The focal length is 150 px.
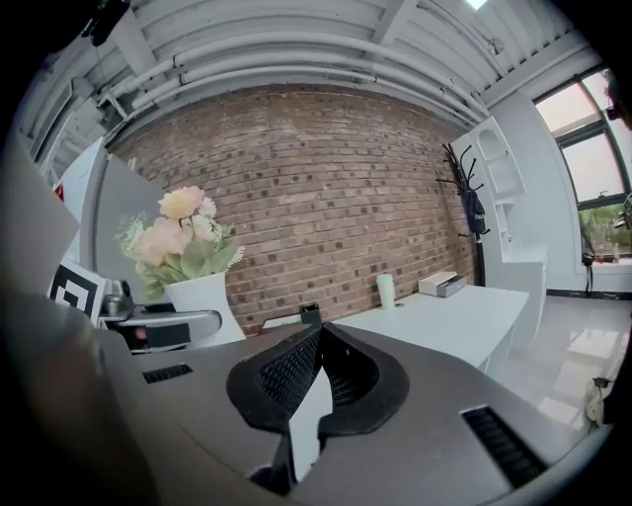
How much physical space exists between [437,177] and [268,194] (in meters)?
1.366

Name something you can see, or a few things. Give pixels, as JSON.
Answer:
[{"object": "flowers", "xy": [178, 233]}]

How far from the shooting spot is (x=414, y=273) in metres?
0.908

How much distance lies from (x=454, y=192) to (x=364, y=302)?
1.319m

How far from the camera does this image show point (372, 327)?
0.631 meters

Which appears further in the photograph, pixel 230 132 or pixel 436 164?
pixel 436 164

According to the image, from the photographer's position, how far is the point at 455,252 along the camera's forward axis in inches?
39.54

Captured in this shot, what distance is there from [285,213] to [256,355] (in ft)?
2.545

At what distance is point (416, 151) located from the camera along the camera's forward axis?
0.987 metres

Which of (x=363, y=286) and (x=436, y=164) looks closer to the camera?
(x=363, y=286)

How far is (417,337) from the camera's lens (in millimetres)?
470

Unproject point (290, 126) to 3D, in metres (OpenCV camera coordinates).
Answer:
(-0.202, -0.835, 0.805)

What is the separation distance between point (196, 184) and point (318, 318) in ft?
3.378

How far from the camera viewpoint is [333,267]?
811 mm

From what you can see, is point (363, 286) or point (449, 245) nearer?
point (363, 286)

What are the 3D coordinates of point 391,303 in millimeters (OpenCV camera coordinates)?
(388, 287, 756)

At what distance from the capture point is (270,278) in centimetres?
74.7

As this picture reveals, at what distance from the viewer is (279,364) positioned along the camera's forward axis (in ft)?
0.200
